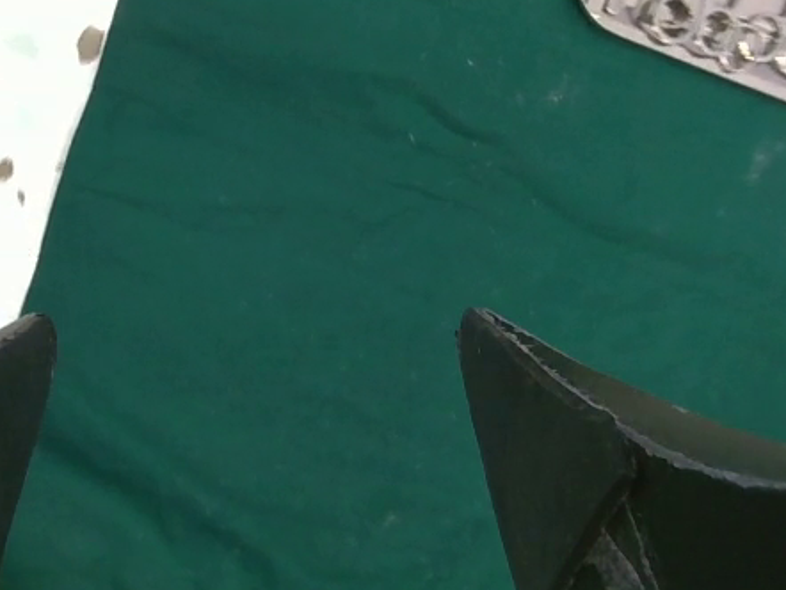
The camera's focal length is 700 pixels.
The fingertips would draw even with the cloth located at (365, 128) after a forward move of 20.0 cm.
To reach the cloth located at (365, 128), the hand has to go right.
